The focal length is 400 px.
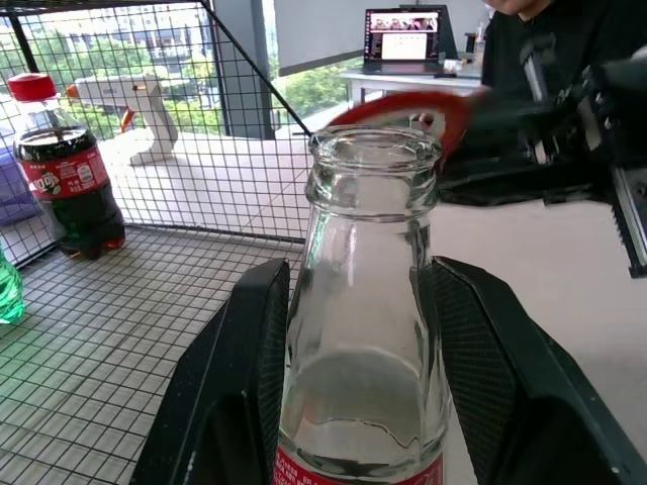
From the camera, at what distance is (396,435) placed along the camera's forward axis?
9.7 centimetres

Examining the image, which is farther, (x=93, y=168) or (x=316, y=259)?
(x=93, y=168)

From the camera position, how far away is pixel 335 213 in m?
0.09

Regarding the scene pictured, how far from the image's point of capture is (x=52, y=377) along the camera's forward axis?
244mm

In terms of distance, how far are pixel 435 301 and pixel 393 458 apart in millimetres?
41

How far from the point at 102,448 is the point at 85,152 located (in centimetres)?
22.5

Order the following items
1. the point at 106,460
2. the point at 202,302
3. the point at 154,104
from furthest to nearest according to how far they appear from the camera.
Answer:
the point at 154,104 > the point at 202,302 > the point at 106,460

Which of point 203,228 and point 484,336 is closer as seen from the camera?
point 484,336

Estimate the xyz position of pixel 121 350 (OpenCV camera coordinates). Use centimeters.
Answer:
(-13.6, 7.1, 26.1)

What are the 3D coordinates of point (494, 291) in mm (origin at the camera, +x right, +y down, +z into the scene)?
(33, 10, 80)

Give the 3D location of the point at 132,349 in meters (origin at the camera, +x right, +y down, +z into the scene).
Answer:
(-0.128, 0.070, 0.262)

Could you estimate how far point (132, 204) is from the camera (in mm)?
445

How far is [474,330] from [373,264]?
2.5 centimetres

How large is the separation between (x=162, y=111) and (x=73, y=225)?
27.4 cm

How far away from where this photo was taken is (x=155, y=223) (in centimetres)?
40.2

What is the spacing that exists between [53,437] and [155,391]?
53 millimetres

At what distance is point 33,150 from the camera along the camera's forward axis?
0.30 m

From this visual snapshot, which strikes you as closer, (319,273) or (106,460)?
(319,273)

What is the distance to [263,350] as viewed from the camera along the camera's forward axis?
2.62 inches

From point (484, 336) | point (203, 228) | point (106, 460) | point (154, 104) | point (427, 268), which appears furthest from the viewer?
point (154, 104)

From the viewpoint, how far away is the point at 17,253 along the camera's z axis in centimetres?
35.9

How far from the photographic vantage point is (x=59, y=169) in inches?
11.93
